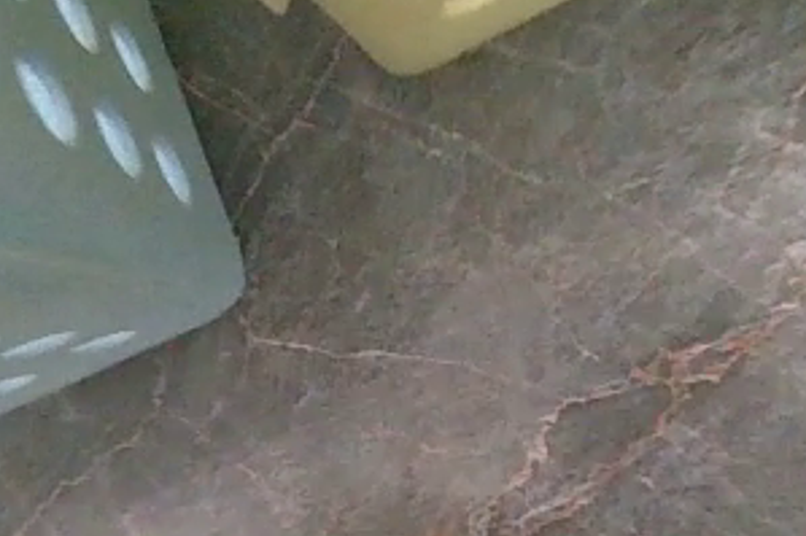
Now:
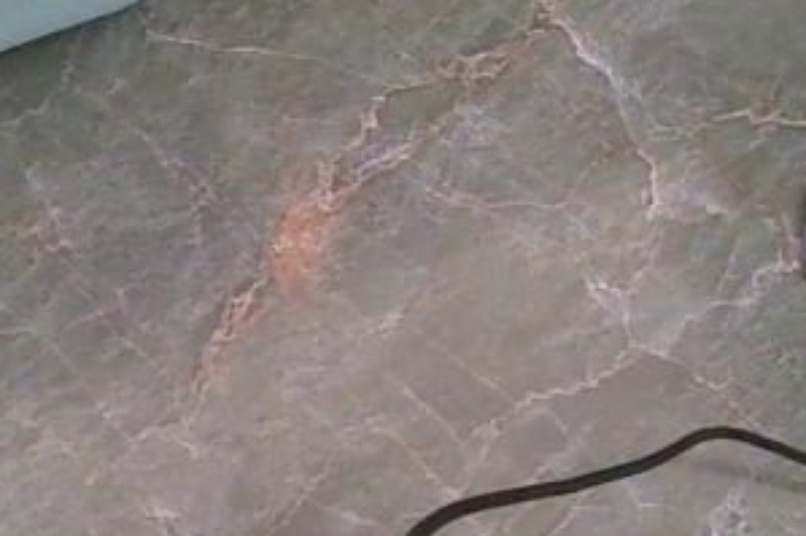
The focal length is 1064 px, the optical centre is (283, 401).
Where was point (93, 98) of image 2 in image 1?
[190, 425]
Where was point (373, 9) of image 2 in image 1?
[540, 286]
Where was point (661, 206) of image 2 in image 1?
out of view
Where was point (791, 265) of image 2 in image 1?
out of view
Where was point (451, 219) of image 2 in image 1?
out of view
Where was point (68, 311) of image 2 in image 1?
out of view
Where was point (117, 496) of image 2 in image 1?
out of view
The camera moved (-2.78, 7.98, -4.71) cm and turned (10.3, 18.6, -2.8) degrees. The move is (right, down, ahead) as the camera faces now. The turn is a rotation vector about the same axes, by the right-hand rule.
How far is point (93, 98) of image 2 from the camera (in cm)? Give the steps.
Match in image 1: (190, 425)
Lens distortion: small
With the camera's turn undone = (190, 425) rotated by (-10.3, -18.6, 2.8) degrees = (-195, 618)
Parallax in y = 618 − 98 = 520 px
Pixels from centre = 618 − 401 = 217 px
Depth = (focal length × move down − pixels from centre × move ahead) / parallax = (1064 × 7.98 − 217 × (-4.71)) / 520 = (8490.72 − (-1022.07)) / 520 = 9512.79 / 520 = 18.3 cm
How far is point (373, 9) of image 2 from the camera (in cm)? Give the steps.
Match in image 1: (540, 286)
Lens distortion: small
With the camera's turn undone = (540, 286) rotated by (-10.3, -18.6, 2.8) degrees = (189, 484)
Parallax in y = 484 − 9 = 475 px
Pixels from centre = 484 − 401 = 83 px
Depth = (focal length × move down − pixels from centre × move ahead) / parallax = (1064 × 7.98 − 83 × (-4.71)) / 475 = (8490.72 − (-390.93)) / 475 = 8881.65 / 475 = 18.7 cm
